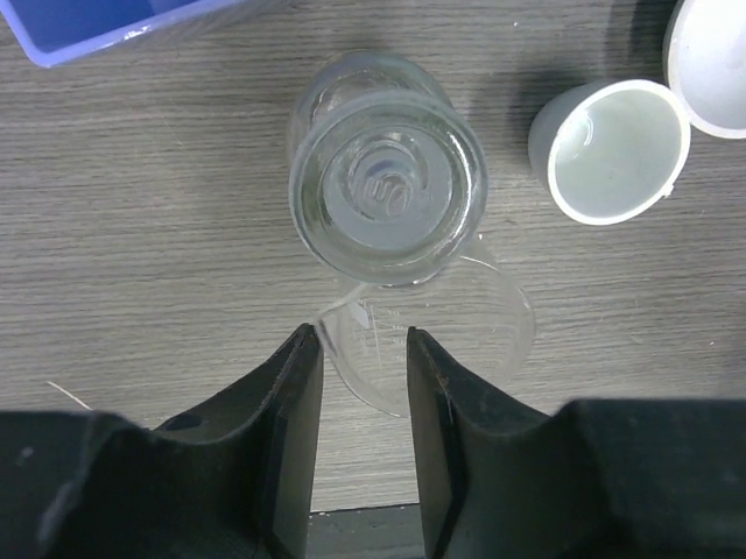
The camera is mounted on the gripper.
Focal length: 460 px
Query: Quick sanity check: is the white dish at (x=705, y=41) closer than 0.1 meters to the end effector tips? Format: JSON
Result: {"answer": false}
